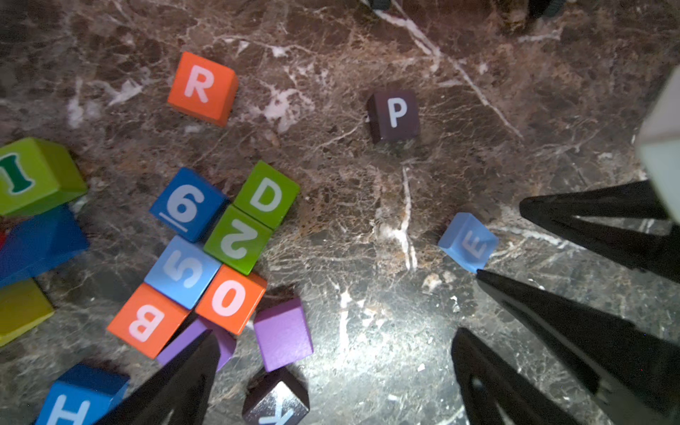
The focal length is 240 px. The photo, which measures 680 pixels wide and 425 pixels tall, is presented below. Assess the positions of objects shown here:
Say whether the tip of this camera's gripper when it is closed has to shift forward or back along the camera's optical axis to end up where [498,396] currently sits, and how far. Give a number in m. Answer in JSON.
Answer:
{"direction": "back", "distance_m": 0.025}

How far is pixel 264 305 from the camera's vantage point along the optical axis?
15.8 centimetres

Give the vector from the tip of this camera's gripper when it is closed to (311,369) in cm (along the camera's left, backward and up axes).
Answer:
(1.6, -6.9, -5.4)

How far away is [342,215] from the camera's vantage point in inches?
6.62

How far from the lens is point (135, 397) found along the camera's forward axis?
6.3 cm

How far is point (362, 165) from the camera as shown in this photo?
0.560 feet

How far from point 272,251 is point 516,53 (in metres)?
0.241

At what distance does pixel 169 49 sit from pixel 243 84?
47 mm

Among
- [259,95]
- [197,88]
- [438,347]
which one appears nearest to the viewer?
[197,88]

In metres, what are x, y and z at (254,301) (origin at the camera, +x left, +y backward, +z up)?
(0.047, -0.143, -0.053)

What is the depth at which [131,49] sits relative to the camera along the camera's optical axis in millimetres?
145

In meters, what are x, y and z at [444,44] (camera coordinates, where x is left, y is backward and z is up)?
(-0.084, -0.182, 0.116)

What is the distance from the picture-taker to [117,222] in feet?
0.471

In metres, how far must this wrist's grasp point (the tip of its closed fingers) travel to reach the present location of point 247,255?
0.073

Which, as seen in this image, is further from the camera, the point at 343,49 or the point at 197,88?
the point at 343,49

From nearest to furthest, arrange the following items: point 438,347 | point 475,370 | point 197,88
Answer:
point 475,370, point 197,88, point 438,347

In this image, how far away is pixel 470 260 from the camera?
0.553 feet

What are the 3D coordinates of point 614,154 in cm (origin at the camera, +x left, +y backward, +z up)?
(-25.0, -21.2, 4.3)

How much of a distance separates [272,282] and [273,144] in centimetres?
8.6

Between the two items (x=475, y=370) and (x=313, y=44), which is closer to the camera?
(x=475, y=370)

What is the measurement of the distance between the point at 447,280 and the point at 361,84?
0.151m

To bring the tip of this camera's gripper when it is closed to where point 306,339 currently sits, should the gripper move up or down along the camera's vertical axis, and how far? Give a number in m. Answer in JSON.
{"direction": "down", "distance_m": 0.027}

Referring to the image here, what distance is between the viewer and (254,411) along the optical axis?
143 millimetres

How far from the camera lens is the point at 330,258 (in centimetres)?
16.7

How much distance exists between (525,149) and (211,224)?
0.245 m

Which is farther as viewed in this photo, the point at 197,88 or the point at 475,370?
the point at 197,88

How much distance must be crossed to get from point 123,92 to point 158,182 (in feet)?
0.177
